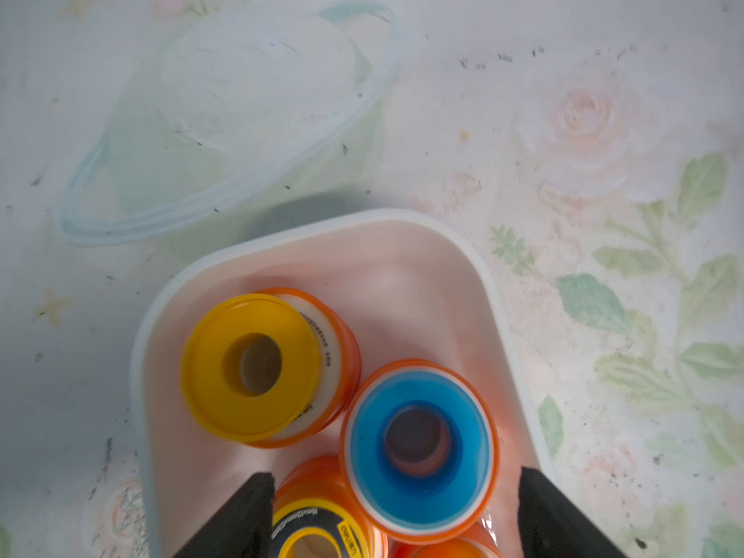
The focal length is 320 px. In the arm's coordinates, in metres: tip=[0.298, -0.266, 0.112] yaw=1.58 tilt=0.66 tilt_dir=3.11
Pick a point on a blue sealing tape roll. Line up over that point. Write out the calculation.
Blue sealing tape roll: at (421, 507)
Going straight down, the gripper lands at: (391, 432)
Offset right in the image ≈ 0.013 m
Offset up in the image ≈ -0.028 m
Image right, in the arm's axes = (cos(yaw), sin(yaw)) = (cos(1.58), sin(1.58)) = (-0.009, 1.000)
Image up, in the arm's axes = (-sin(yaw), cos(yaw)) = (-1.000, -0.009)
Move = offset right · image right + offset up · image up = 0.013 · (-0.009, 1.000) + (-0.028) · (-1.000, -0.009) = (0.028, 0.013) m
New position = tip + move = (0.298, -0.266) + (0.028, 0.013) = (0.326, -0.253) m
Length of the move = √(0.028² + 0.013²) = 0.031 m
Lined up before moving (within 0.02 m)? 0.031 ≥ 0.02, so no
